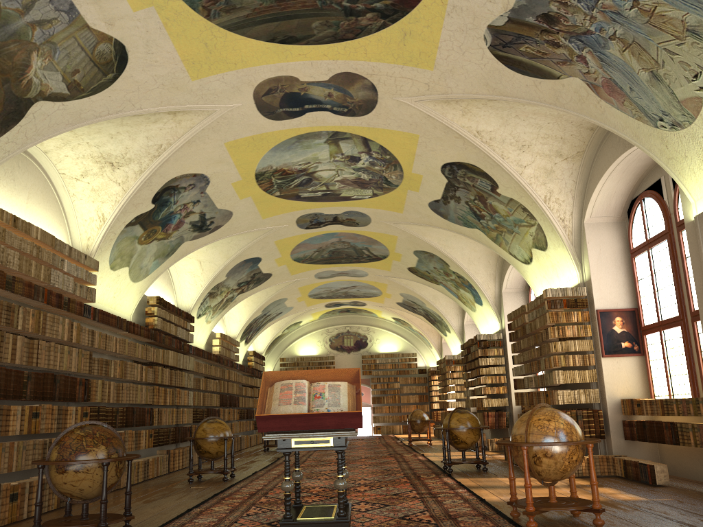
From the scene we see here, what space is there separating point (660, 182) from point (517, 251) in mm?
4813

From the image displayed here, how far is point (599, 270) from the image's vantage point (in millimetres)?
12992

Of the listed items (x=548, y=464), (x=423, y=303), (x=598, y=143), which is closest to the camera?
(x=548, y=464)

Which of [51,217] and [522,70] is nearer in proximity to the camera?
[522,70]

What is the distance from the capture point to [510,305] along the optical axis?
2081cm

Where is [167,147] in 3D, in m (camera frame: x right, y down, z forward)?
(-3.77, -2.62, 12.48)

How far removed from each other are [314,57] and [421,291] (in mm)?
18254

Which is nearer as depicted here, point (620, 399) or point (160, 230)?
point (620, 399)

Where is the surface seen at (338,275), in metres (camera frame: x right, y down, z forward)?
(-0.58, -0.01, 27.67)

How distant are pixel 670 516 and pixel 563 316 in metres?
5.62

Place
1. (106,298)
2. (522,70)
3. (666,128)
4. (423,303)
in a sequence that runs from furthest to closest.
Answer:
1. (423,303)
2. (106,298)
3. (522,70)
4. (666,128)

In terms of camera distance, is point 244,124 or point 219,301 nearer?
point 244,124

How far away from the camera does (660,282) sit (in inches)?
464

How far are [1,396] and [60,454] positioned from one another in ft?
9.12

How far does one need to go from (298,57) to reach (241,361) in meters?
23.2

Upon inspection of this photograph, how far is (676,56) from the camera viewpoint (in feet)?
25.0

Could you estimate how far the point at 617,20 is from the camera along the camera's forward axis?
7.81m

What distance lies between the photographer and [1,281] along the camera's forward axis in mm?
9591

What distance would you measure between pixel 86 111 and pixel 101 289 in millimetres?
5538

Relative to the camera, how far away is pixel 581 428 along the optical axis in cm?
1223

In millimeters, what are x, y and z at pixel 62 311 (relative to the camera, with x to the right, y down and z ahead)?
(-5603, 703, 11814)

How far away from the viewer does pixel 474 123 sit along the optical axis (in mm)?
12168

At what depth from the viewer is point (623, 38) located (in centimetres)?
799
